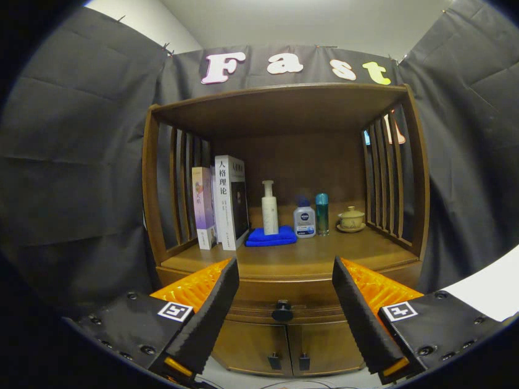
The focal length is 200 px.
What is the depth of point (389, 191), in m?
0.456
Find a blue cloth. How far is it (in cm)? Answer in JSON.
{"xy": [258, 239], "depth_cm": 49.5}
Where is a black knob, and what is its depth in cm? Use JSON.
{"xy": [283, 315], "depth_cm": 28.6}
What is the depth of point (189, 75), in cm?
104.7
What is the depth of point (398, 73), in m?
1.300
